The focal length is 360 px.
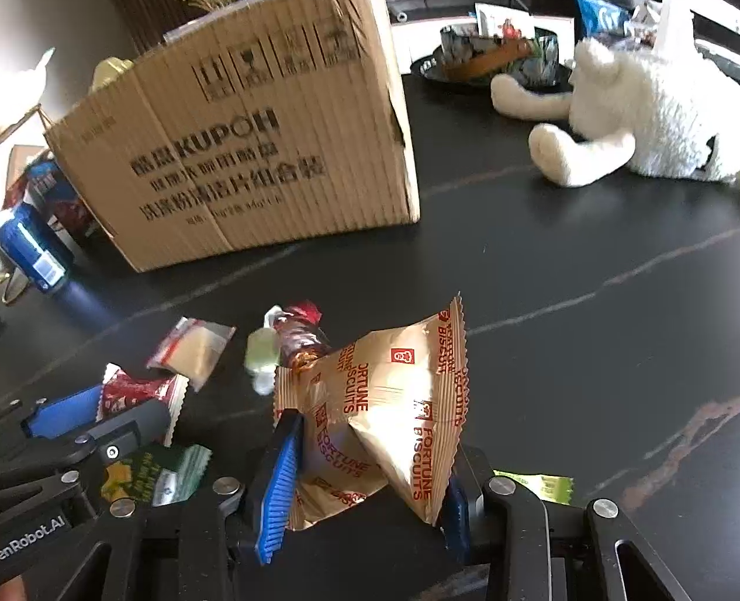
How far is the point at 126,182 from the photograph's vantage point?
0.19m

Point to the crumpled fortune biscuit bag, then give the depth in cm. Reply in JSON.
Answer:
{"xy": [387, 409], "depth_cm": 9.0}

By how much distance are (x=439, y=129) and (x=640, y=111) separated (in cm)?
18.3

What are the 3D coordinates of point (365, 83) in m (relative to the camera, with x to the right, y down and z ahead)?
(-0.002, -0.104, 0.150)

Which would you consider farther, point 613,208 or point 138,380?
point 613,208

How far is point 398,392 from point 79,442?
0.374ft

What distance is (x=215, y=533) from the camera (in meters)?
0.06

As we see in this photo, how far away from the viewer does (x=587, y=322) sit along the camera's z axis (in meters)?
0.16

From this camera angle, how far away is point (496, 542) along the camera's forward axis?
0.06 meters

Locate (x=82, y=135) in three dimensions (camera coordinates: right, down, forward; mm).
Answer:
(-179, -108, 154)

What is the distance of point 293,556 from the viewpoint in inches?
4.72

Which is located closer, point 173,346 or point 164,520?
point 164,520

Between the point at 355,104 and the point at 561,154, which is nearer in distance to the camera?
the point at 355,104

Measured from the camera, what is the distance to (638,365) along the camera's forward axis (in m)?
0.14

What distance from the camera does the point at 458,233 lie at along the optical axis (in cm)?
21.5

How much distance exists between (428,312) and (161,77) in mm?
191

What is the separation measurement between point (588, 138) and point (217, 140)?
0.28m

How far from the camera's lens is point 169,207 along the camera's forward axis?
0.679 feet
